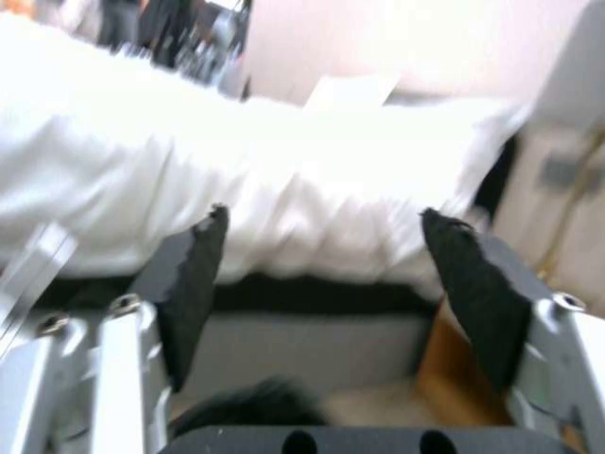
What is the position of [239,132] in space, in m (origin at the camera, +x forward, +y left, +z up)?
(0.660, 0.138, 0.157)

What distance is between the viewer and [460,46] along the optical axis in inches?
58.09

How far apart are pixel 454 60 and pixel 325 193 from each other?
115.1cm

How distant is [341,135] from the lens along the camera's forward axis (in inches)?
38.02

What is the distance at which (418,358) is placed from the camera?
117.8cm

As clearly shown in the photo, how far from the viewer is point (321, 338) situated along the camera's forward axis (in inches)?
36.04

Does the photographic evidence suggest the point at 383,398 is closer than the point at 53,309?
No

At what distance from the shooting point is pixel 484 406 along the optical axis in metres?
1.013

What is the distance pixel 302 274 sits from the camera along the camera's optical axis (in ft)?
2.836

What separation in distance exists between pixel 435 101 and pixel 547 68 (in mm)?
392

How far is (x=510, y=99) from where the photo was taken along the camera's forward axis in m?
1.220

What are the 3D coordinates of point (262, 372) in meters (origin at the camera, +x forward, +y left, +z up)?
(0.854, 0.113, -0.298)

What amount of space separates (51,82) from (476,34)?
159.2 cm

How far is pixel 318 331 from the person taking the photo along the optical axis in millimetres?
906

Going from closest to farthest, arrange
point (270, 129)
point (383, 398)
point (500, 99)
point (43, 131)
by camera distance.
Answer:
point (43, 131), point (270, 129), point (383, 398), point (500, 99)

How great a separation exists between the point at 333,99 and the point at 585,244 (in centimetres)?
129.6

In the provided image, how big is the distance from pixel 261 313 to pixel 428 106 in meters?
1.007

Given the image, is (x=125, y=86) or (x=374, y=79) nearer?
(x=125, y=86)

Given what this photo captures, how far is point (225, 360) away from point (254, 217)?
0.322 m

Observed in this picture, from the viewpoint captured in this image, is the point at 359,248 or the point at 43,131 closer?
the point at 43,131

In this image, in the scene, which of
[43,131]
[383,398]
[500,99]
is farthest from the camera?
[500,99]

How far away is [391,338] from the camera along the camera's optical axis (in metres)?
1.068

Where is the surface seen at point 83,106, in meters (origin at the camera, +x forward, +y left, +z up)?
(0.530, 0.382, 0.161)
